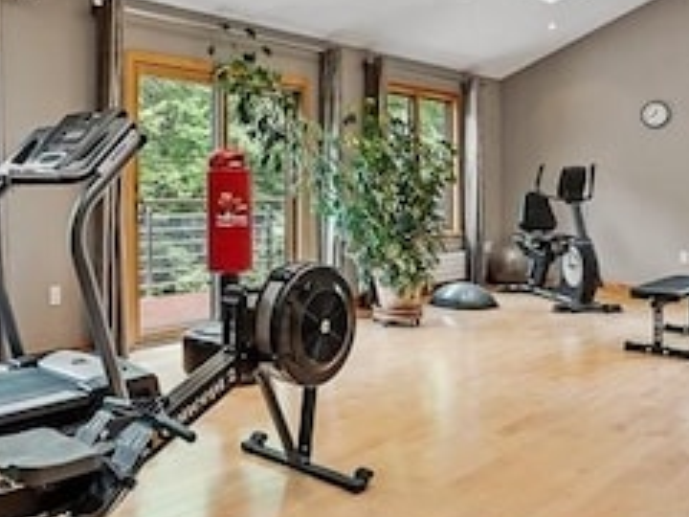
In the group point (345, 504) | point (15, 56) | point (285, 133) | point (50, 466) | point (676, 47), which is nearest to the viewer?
point (50, 466)

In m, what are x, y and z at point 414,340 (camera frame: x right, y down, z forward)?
(0.49, 0.60, 6.17)

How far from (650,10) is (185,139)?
5203mm

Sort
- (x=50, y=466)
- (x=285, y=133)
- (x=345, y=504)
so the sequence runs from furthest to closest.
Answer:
(x=285, y=133) > (x=345, y=504) > (x=50, y=466)

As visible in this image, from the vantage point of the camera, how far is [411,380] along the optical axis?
16.1 feet

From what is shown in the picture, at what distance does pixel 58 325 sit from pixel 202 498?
2428 millimetres

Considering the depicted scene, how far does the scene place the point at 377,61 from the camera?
759 centimetres

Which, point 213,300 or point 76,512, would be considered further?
point 213,300

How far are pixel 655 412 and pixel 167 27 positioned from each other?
4.03 m

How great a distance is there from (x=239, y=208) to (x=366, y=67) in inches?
167

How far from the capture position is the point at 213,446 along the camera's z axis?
3593 mm

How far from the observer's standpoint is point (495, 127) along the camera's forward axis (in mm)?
9466

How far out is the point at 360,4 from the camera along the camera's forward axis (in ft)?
21.4

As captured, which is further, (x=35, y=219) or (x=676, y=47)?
(x=676, y=47)

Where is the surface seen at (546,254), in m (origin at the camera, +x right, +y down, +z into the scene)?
(1.94, -0.07, 8.22)

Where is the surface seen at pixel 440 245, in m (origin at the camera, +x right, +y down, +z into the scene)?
(0.82, -0.13, 7.33)

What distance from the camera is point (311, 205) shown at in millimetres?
7005

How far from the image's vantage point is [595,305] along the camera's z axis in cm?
766

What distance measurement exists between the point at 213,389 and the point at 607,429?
6.78 ft

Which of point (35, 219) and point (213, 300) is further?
point (213, 300)

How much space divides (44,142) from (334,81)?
4289 millimetres

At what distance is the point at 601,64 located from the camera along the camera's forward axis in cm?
880

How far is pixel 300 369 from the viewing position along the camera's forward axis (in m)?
3.08
